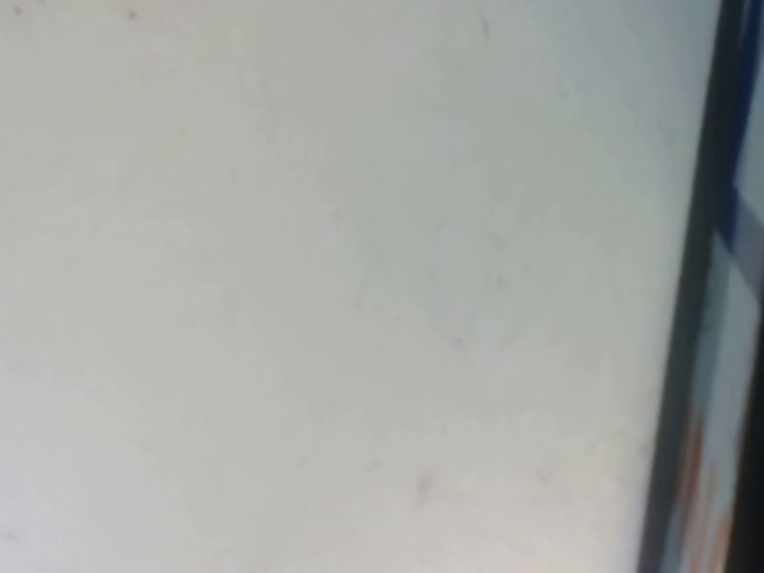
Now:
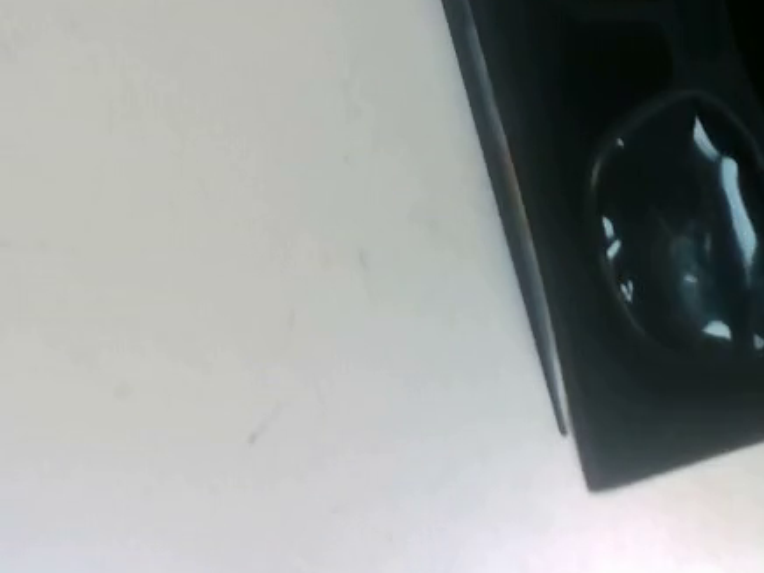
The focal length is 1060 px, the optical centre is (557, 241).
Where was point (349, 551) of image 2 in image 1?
out of view
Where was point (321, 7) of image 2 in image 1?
[531, 89]
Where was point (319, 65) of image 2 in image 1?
[495, 173]
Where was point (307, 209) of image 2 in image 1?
[396, 371]
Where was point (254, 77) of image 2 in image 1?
[392, 157]
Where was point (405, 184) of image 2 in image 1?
[553, 389]
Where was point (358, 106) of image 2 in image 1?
[529, 252]
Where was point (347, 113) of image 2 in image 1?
[509, 257]
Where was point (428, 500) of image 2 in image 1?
out of view
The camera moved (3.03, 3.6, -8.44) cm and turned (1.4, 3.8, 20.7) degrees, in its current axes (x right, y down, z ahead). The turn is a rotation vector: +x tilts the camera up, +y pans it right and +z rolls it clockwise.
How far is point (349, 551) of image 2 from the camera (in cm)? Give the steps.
Match in image 1: out of view, so can't triangulate
Depth ≈ 24.1 cm
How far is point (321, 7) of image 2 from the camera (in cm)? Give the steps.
Match in image 1: (531, 89)
Lens distortion: small
Without the rotation = (531, 89) rotated by (-1.4, -3.8, -20.7) degrees = (414, 146)
Parallax in y = 146 - 7 = 139 px
Pixels from centre = 146 - 241 = -95 px
Depth = (focal length * move down - pixels from centre * move ahead) / parallax = (1060 * 3.6 - (-95) * (-8.44)) / 139 = (3816 - 801.8) / 139 = 3014.2 / 139 = 21.7 cm
